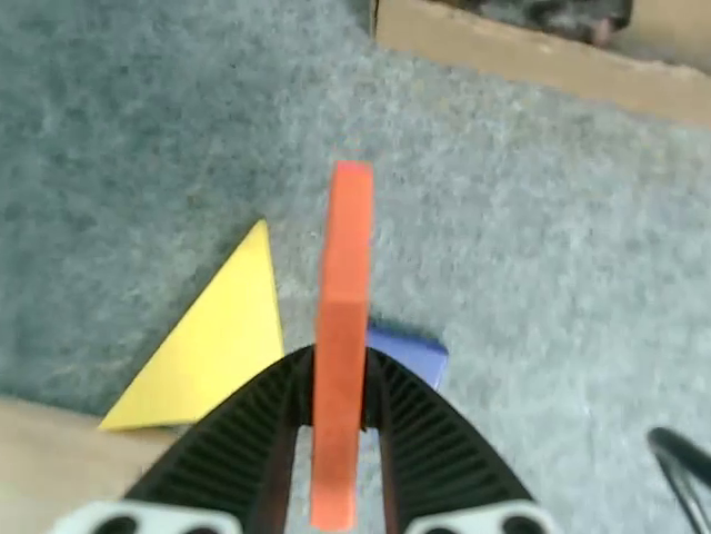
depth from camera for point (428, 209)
Approximately 18.0 centimetres.
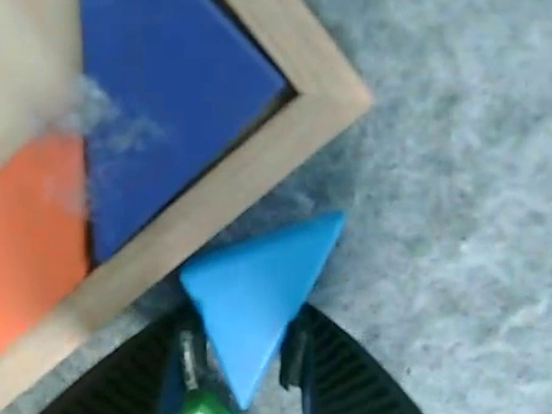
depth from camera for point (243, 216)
Approximately 11.1 centimetres.
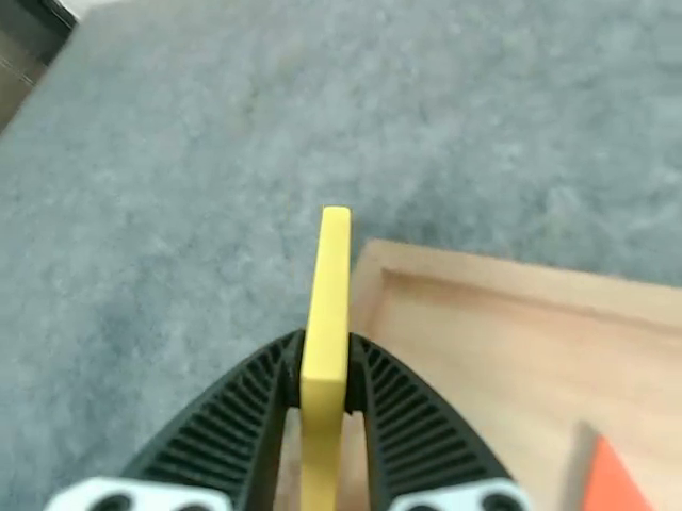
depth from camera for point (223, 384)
Approximately 9.9 centimetres.
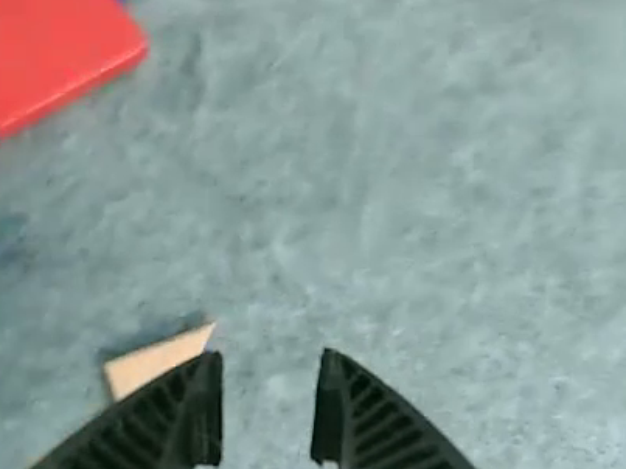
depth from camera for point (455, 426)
Approximately 22.7 centimetres.
